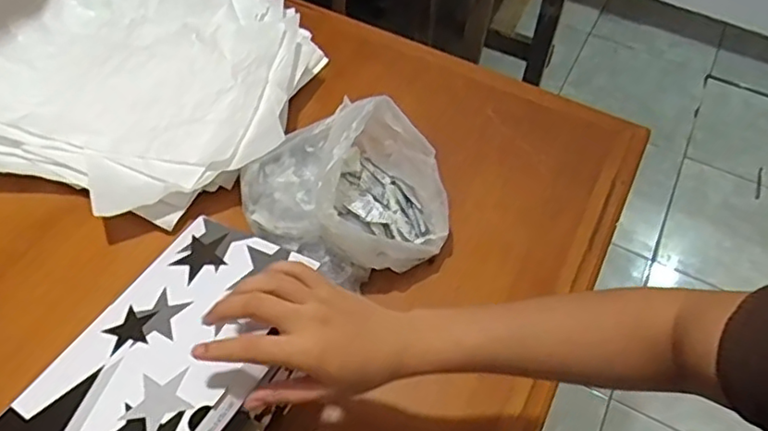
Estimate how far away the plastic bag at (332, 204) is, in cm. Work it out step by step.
Edge pixels: (253, 232), (415, 126)
Real size ≈ 19.6 cm
Apparent size = √((415 − 253)² + (232 − 126)²) = 194 px
Focal length ≈ 610 px
Depth = focal length × real size ÷ apparent size = 610 × 19.6 ÷ 194 = 61.6 cm
